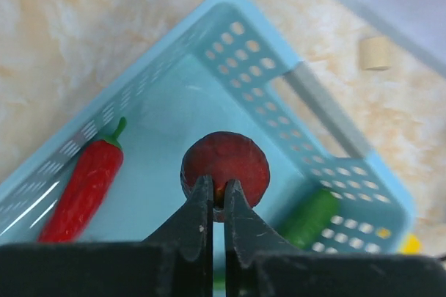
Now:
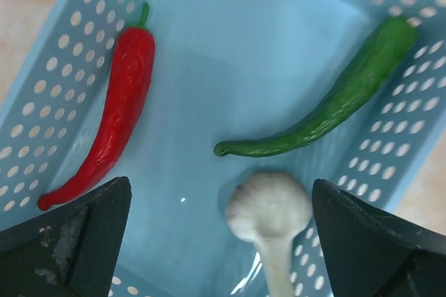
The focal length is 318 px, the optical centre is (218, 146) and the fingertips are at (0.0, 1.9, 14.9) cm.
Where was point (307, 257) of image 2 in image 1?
out of view
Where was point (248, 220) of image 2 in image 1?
out of view
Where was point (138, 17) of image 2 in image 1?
[113, 130]
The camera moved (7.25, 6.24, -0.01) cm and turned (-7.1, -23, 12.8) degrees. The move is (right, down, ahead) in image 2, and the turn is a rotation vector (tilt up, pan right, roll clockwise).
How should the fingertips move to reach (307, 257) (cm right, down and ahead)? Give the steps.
Same point in image 1: out of view, so can't triangulate
Depth ≈ 20.7 cm
Right of the camera = (x − centre x) × depth ÷ focal length = (307 − 218) × 20.7 ÷ 318 = 5.8 cm
Down from the camera = (y − centre y) × depth ÷ focal length = (257 − 146) × 20.7 ÷ 318 = 7.2 cm
From the fingertips = (right, down, depth) − fingertips = (5.8, 7.2, 20.7) − (0.0, 1.9, 14.9) = (5.8, 5.3, 5.8) cm
Between the fingers? no
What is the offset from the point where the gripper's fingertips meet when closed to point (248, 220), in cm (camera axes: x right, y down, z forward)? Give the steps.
Same point in image 1: out of view, so can't triangulate
Depth ≈ 22.9 cm
Right of the camera = (x − centre x) × depth ÷ focal length = (248 − 218) × 22.9 ÷ 318 = 2.2 cm
Down from the camera = (y − centre y) × depth ÷ focal length = (220 − 146) × 22.9 ÷ 318 = 5.3 cm
From the fingertips = (right, down, depth) − fingertips = (2.2, 5.3, 22.9) − (0.0, 1.9, 14.9) = (2.2, 3.4, 8.0) cm
Between the fingers? no
